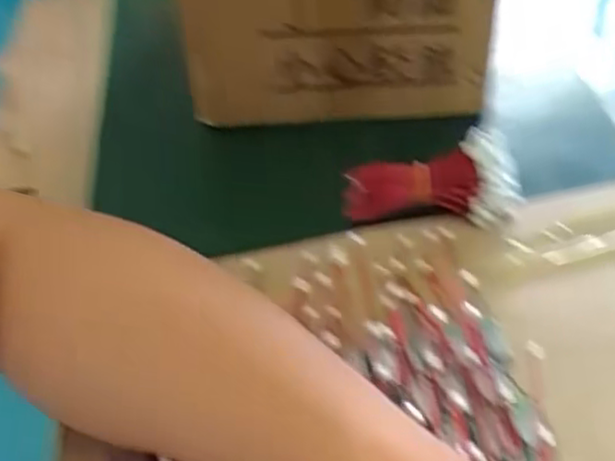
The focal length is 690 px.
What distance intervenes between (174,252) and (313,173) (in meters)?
0.213

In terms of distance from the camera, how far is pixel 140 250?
1.092 ft

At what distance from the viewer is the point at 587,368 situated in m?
0.365

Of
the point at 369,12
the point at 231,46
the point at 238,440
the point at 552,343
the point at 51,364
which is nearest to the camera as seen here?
the point at 238,440

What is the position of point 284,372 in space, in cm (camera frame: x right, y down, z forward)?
(-0.8, 5.5, 27.1)

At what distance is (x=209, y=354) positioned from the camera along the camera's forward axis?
0.285m

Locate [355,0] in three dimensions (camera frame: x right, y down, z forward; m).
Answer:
(0.033, -0.151, 0.460)

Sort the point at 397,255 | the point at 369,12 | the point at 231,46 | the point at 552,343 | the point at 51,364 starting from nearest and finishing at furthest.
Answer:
1. the point at 51,364
2. the point at 552,343
3. the point at 397,255
4. the point at 369,12
5. the point at 231,46

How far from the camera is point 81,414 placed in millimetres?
327

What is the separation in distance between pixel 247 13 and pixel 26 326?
10.01 inches

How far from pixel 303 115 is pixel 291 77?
0.036m

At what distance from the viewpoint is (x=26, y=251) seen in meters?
0.336

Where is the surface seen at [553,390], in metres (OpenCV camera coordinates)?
(0.138, 0.090, 0.364)

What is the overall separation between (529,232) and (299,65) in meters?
0.200

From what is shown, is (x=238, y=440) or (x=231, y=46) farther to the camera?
(x=231, y=46)

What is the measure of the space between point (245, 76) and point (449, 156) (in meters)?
0.176

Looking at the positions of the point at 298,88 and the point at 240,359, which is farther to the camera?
the point at 298,88

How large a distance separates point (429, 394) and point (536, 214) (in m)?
0.166

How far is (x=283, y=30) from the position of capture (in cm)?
47.6

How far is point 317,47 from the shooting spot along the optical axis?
490 millimetres

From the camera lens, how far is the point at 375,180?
0.453 m

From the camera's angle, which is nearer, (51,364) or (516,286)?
(51,364)

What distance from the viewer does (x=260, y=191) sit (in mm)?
565
